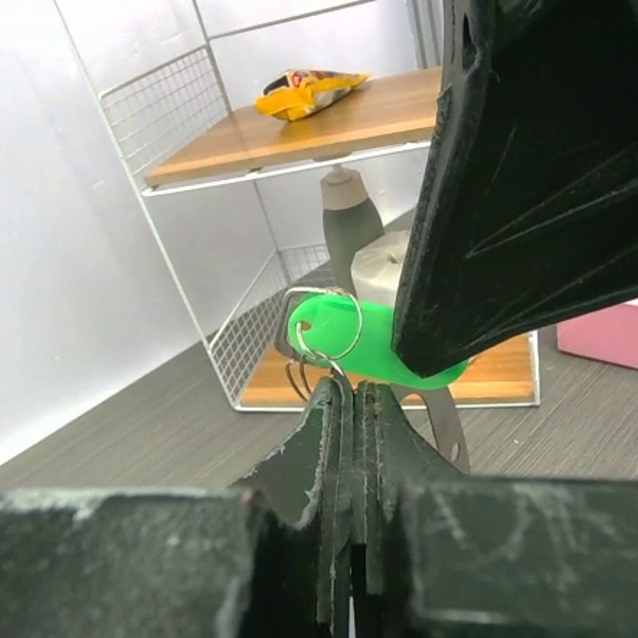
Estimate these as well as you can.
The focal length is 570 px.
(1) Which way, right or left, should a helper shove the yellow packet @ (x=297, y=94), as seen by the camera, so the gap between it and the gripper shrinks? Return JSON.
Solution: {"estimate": "right"}
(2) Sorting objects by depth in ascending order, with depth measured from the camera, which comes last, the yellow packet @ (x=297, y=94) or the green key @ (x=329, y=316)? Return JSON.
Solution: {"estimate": "the yellow packet"}
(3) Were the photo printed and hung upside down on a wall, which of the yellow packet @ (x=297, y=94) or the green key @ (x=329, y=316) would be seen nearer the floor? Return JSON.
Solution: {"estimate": "the yellow packet"}
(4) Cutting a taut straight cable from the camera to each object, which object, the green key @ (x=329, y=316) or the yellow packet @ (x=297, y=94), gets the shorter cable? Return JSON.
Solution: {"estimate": "the green key"}
